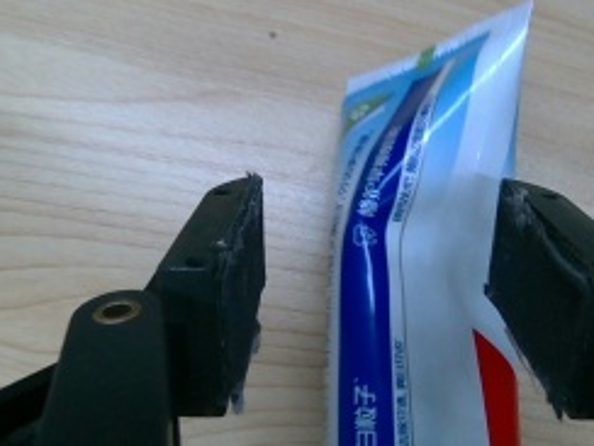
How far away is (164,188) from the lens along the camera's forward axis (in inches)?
5.82

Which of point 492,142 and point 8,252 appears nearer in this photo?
point 492,142

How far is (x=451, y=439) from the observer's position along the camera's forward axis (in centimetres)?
10.0

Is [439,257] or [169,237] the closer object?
[439,257]

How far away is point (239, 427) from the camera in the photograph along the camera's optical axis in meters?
0.131

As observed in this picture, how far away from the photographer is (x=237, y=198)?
0.318ft

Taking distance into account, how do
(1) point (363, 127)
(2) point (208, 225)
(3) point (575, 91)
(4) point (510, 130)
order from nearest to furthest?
(2) point (208, 225) < (4) point (510, 130) < (1) point (363, 127) < (3) point (575, 91)

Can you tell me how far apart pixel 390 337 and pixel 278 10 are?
0.110 meters

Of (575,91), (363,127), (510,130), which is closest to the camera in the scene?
(510,130)

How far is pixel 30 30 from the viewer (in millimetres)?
163

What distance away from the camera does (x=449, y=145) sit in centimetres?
11.1

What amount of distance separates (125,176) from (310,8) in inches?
3.01

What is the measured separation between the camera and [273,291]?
0.140m

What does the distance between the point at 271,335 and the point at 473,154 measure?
67mm

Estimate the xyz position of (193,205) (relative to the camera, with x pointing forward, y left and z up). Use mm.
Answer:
(146, 28, 5)

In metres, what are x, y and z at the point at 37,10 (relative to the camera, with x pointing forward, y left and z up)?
(0.165, 0.079, 0.065)

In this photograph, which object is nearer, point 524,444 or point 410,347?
point 410,347

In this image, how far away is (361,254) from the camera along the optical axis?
4.29 inches

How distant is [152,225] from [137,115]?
33 millimetres

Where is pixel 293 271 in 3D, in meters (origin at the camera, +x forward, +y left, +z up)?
(0.141, 0.001, -0.013)

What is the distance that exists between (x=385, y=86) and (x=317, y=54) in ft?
0.099

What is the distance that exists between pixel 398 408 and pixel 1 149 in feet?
0.415

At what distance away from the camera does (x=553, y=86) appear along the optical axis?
0.155 meters
